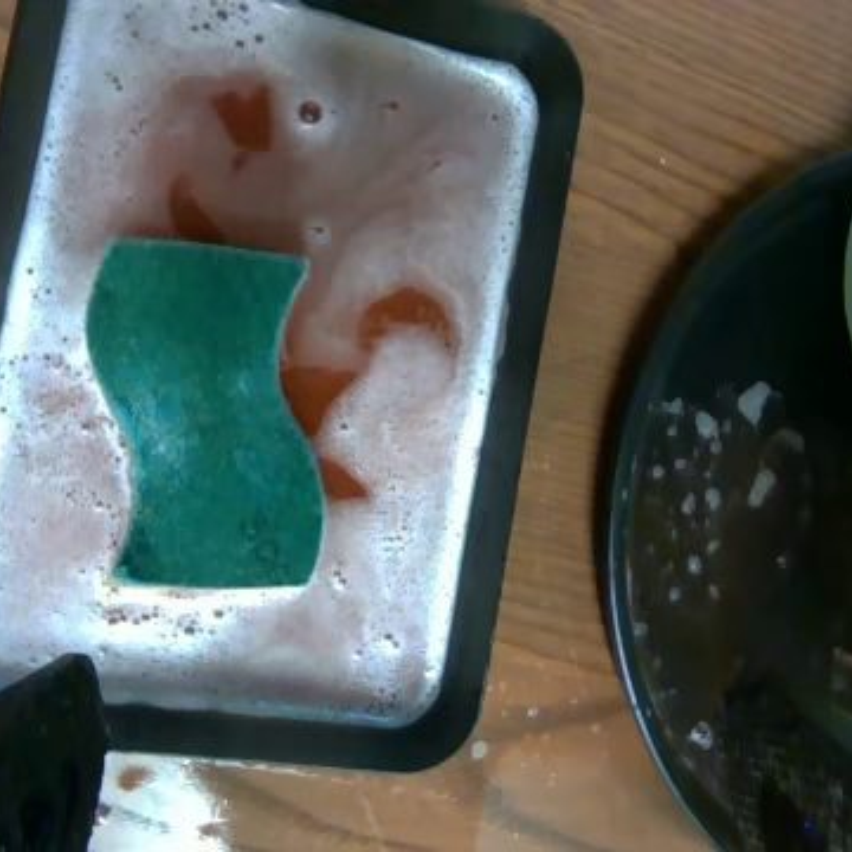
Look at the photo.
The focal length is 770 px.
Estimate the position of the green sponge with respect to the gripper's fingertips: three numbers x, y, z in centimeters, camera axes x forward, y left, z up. (15.7, 7.3, 7.3)
